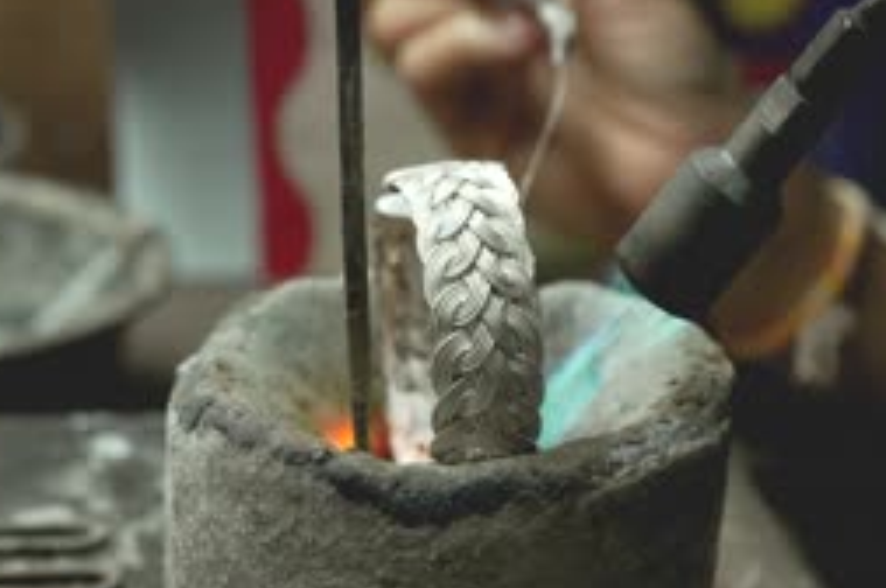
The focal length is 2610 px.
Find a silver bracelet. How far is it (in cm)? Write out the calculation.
Position in the image: (457, 313)
Opposite edges: (446, 162), (471, 460)
Size in pixels = √((471 - 446)² + (460 - 162)²) = 299 px
Actual size ≈ 5.2 cm
Depth = focal length · actual size / size in pixels = 2610 · 5.2 / 299 = 45.4 cm
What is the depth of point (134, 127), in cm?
86.2
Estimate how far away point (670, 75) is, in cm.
73.7
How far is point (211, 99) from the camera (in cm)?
85.6
